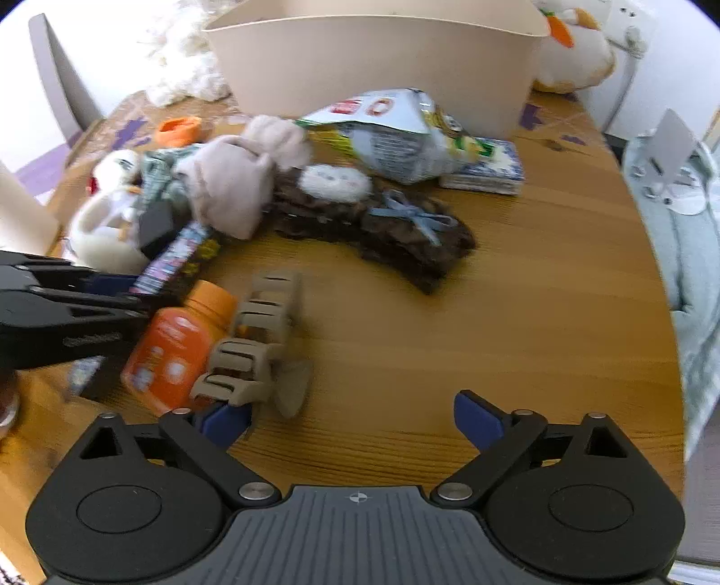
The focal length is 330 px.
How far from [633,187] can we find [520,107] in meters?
0.23

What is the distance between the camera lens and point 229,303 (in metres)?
0.18

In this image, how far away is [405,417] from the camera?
7.07 inches

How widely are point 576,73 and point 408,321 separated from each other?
355 millimetres

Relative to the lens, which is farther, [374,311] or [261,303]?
[374,311]

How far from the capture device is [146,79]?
0.974 ft

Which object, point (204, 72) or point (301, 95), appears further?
point (204, 72)

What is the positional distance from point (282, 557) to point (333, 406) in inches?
5.70

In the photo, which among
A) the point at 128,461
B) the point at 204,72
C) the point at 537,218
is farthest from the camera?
the point at 204,72

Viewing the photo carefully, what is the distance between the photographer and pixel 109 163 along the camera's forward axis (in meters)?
0.23

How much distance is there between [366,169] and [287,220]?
2.43 inches

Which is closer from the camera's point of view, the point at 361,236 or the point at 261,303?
the point at 261,303

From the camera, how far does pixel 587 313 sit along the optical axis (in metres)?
0.19

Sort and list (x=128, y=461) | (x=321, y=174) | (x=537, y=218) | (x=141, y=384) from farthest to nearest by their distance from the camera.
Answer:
(x=537, y=218) > (x=321, y=174) > (x=141, y=384) > (x=128, y=461)

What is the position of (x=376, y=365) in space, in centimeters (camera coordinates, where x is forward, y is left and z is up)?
(19.2, -1.1, -2.7)

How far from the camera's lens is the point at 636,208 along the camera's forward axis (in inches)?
8.91

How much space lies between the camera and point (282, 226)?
8.39 inches

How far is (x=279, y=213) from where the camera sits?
20.6cm

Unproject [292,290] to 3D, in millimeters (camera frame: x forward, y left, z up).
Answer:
(167, 33, 14)

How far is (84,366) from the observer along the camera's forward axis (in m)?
0.17

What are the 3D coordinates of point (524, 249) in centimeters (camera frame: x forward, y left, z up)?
(21.4, -11.7, 4.8)

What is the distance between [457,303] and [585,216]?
0.485ft

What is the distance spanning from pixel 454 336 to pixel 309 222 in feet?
0.37
